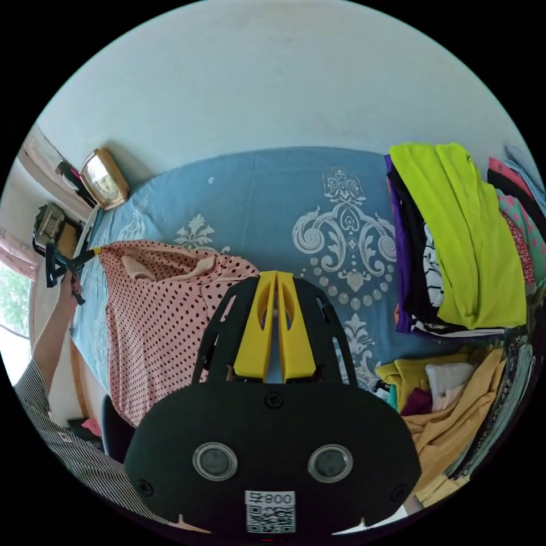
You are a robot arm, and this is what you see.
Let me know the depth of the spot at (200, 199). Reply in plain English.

The depth at the spot at (200, 199) is 19.0in.

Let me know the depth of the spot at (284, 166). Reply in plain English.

The depth at the spot at (284, 166) is 17.7in.

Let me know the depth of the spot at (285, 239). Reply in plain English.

The depth at the spot at (285, 239) is 15.1in.

